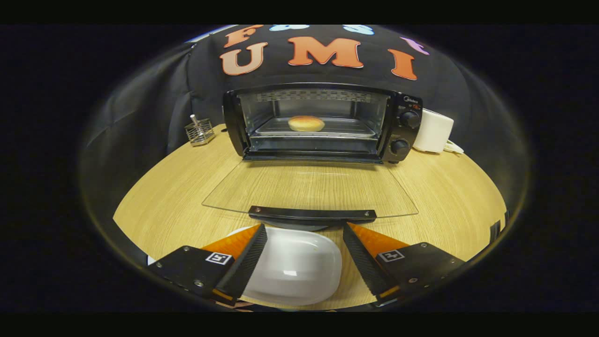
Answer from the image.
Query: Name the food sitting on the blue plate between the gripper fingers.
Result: The plate is white and empty.
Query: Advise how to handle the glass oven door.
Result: Hold it by its dark handle and move it gently, without pressing down on the glass.
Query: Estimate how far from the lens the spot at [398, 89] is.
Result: 55.4 cm
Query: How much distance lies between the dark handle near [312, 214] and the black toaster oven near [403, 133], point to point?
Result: 23.7 cm
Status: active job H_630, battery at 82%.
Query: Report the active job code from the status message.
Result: The active job code is H_630.
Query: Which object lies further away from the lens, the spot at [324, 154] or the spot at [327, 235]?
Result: the spot at [324, 154]
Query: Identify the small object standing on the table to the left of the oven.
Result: A small wire holder.
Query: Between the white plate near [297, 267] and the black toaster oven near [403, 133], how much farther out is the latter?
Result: 9.8 cm
